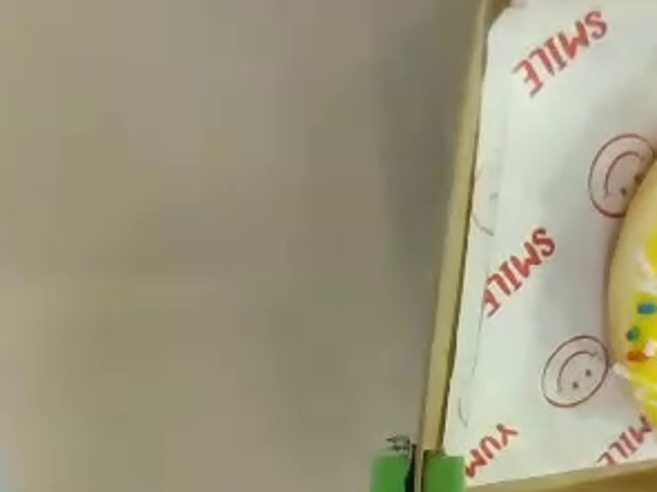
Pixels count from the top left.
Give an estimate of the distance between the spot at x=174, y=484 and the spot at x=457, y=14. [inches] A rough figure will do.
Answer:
It comes to 9in.
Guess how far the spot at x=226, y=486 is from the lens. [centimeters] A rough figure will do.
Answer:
It's about 36cm away.
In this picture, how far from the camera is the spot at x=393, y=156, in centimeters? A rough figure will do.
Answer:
Its depth is about 31cm.
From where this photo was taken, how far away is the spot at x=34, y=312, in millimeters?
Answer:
Roughly 343mm from the viewpoint.
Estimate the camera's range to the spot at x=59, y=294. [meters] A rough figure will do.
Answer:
0.34m, roughly.
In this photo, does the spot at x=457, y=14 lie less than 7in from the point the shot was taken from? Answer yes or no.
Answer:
No.
